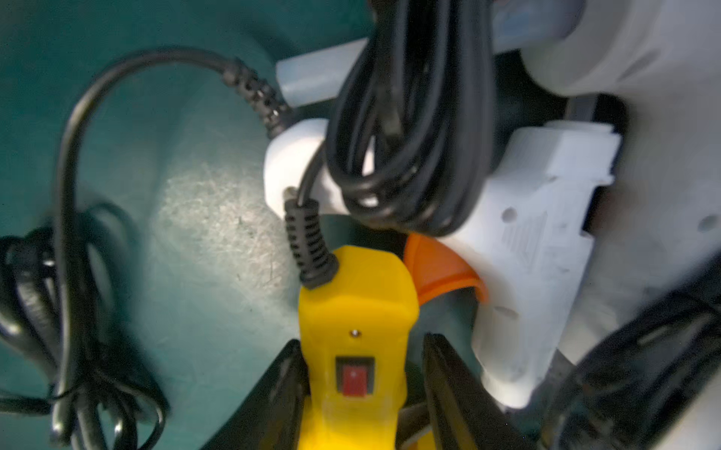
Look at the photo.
Starting above the white glue gun located at (526, 241), does the gripper need to move right in the image to reach the yellow glue gun located at (352, 351)?
A. no
B. yes

A

Which direction should a lid resting on the yellow glue gun located at (352, 351) be shifted in the image to cover the white glue gun located at (526, 241) instead, right or left?
A. right
B. left

A

